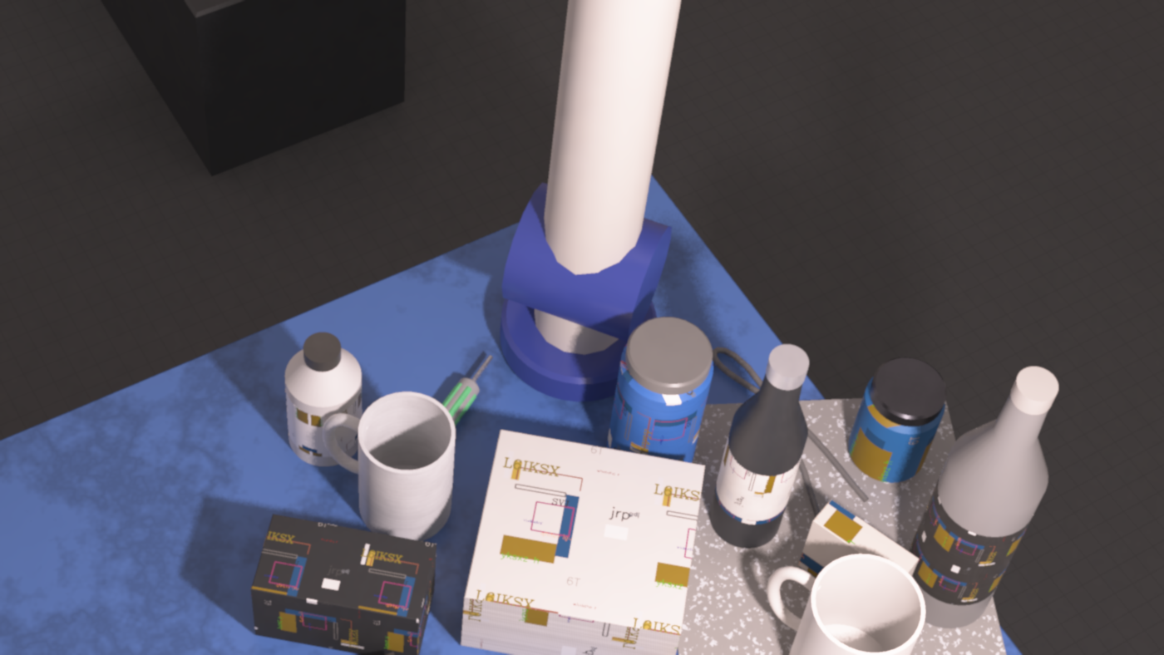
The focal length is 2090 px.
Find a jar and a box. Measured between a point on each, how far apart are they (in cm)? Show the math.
Jar: pixel (897, 420), depth ≈ 170.1 cm
Box: pixel (342, 588), depth ≈ 159.5 cm
Offset in the image plane ≈ 45.6 cm
Depth offset = 170.1 - 159.5 = 10.6 cm
Straight-line distance = √(offset in the image plane² + depth offset²) = √(45.6² + 10.6²) = 46.8 cm
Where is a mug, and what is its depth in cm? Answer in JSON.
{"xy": [853, 608], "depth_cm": 166.6}
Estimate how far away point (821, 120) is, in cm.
299.2
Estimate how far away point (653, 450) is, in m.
1.706
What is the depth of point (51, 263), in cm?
274.0
